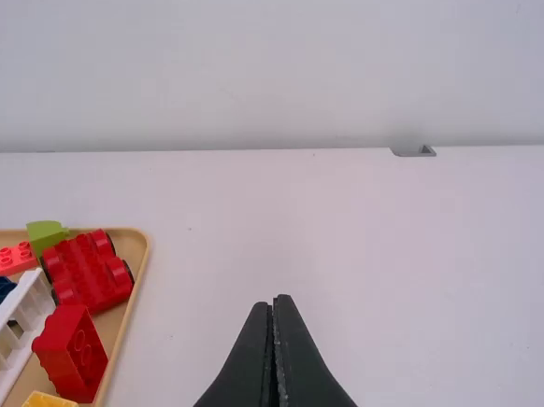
(1) Give the straight-line distance between the red brick at (72, 354) and the tool tip. [mm]
Solution: 194
